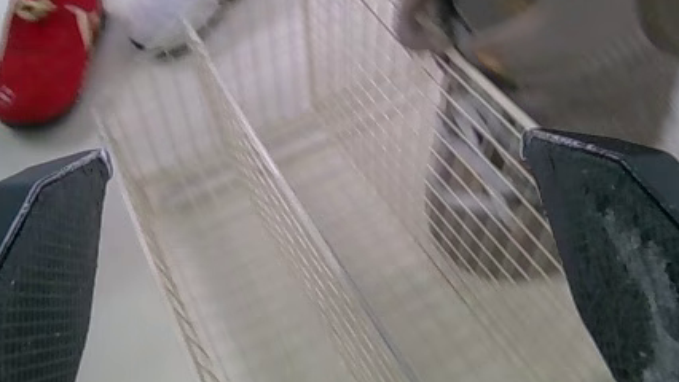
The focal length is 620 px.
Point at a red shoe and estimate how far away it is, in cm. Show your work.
Position in the image: (56, 11)
Edges: (5, 29), (90, 57)
Span in pixels = √((90 − 5)² + (57 − 29)²) = 89 px
True span ≈ 7.1 cm
Distance from the camera = focal length × true span / span in pixels = 620 × 7.1 / 89 = 49.5 cm
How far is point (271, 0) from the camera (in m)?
0.565
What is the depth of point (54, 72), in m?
0.470
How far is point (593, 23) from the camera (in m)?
0.178
